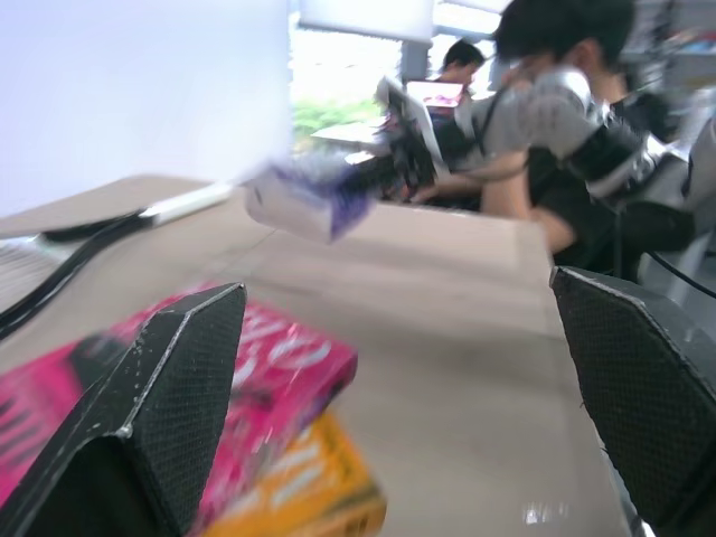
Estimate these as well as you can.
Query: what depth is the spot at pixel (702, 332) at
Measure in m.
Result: Its depth is about 0.066 m.
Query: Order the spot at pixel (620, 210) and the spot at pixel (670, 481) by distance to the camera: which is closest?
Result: The spot at pixel (670, 481), it seems.
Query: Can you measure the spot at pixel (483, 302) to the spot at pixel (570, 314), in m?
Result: 0.358 m
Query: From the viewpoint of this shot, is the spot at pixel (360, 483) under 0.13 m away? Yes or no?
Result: no
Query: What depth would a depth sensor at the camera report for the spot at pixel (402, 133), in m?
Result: Around 0.403 m.
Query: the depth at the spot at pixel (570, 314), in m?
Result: 0.091 m or so.
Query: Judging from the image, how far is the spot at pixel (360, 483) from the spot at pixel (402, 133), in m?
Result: About 0.296 m, straight-line.
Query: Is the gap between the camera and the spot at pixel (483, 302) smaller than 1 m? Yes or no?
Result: yes
